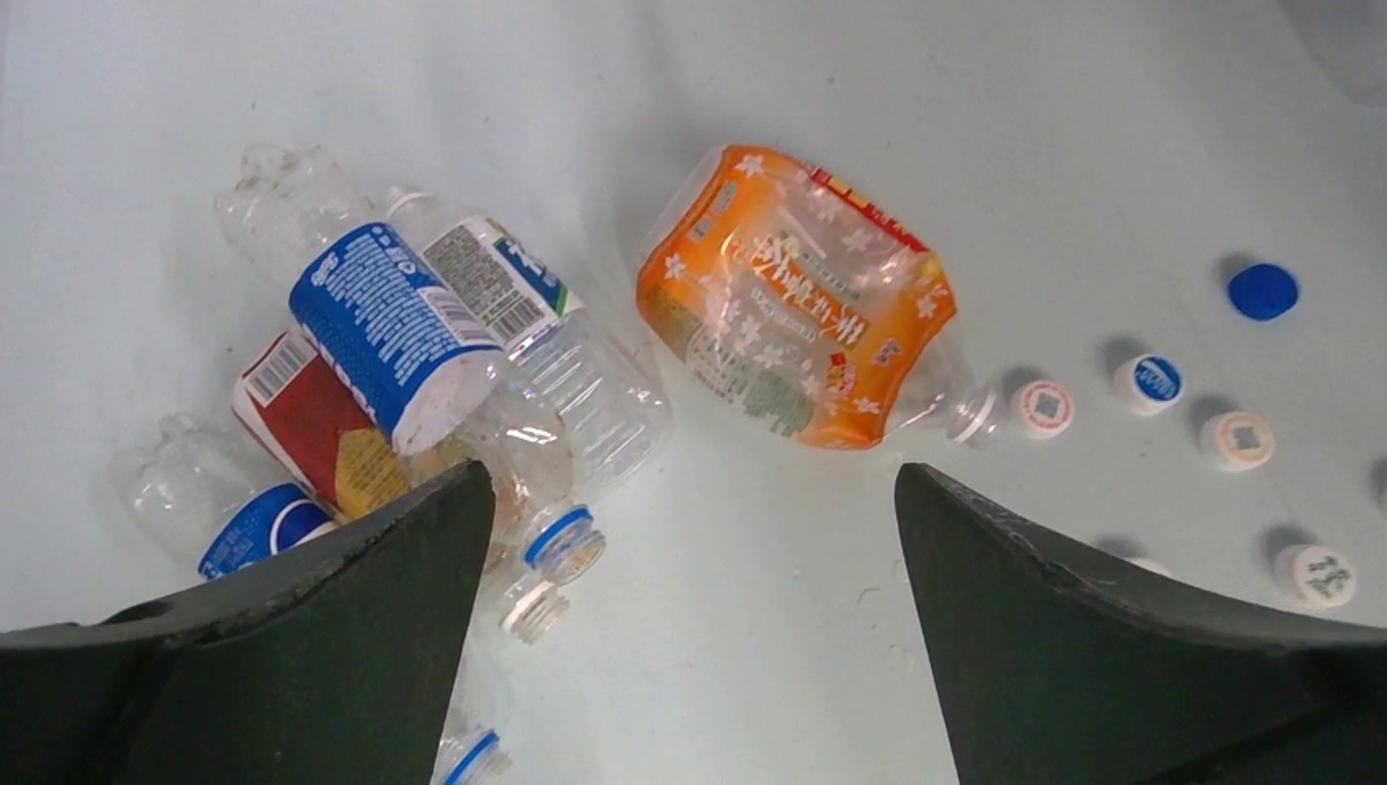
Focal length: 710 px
The width of the blue cap @ (1263,293) is 3.2 cm.
Measured from the camera, the blue cap @ (1263,293) is 37.8 cm away.
Looking through the camera, the blue label @ (282,515) is about 31.3 cm away.
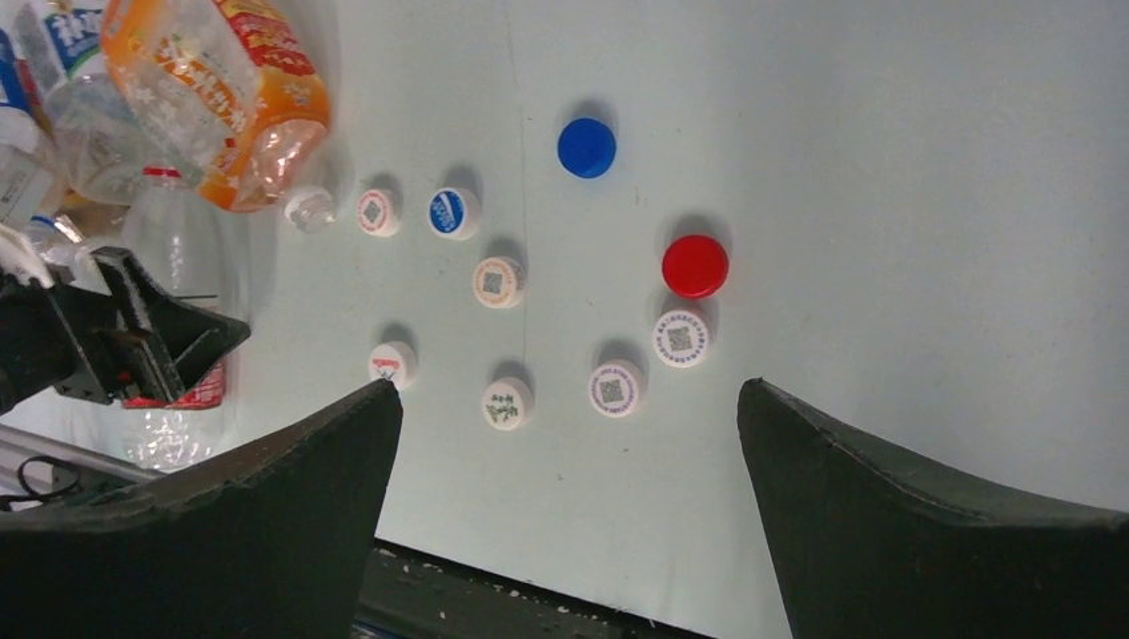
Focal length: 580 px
Measured from the camera, the blue cap @ (586,147) is 29.8 cm away.
Looking through the camera, the bottle @ (107,152) is about 41.8 cm away.
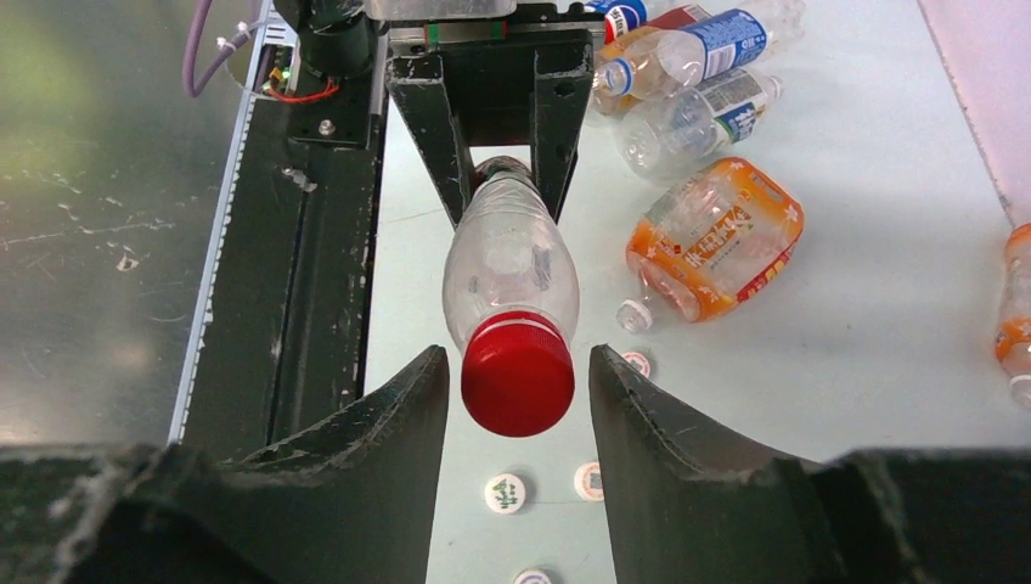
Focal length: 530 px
Measured from the camera, the bottle @ (510,273) is 15.6 cm away.
Looking through the camera, the blue label @ (732,33) is about 47.3 cm away.
